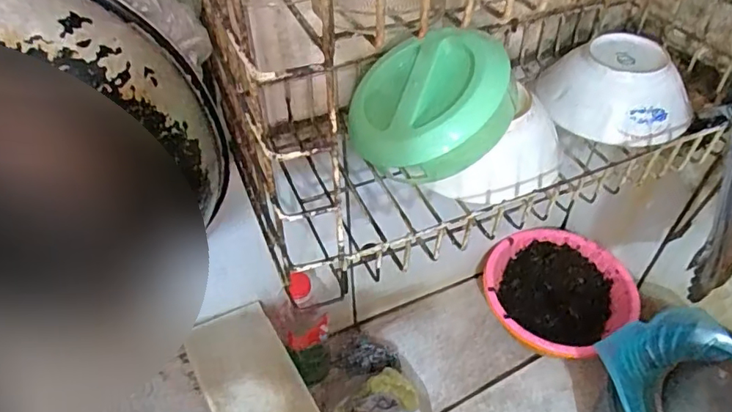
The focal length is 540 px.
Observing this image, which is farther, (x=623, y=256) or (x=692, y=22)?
(x=623, y=256)

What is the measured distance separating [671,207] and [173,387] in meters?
0.73

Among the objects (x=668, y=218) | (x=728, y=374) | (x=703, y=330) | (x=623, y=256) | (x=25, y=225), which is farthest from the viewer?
(x=623, y=256)

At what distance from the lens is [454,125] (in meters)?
0.43

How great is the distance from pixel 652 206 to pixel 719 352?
20.4 centimetres

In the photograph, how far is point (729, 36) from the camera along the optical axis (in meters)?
0.58

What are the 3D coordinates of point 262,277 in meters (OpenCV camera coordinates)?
(-0.128, 0.088, 0.659)

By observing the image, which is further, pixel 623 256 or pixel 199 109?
pixel 623 256

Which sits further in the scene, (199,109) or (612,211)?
(612,211)

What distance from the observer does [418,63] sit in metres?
0.48

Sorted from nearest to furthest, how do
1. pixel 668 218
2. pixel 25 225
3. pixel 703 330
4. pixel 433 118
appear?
pixel 25 225 < pixel 433 118 < pixel 703 330 < pixel 668 218

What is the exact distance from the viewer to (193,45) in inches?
13.82

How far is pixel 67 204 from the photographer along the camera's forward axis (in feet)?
1.21

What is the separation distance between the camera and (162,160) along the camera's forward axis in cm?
35.4

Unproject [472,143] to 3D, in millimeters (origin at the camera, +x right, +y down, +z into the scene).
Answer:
(86, -50, 431)

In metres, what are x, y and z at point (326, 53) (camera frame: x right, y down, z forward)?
(-0.019, -0.074, 0.258)

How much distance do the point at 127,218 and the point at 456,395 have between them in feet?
1.78

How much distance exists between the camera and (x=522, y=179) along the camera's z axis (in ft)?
1.52

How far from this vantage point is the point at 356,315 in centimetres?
82.1

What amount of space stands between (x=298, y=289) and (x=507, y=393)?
0.35m

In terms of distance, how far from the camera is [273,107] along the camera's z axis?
1.755 feet

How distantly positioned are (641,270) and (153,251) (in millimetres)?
683
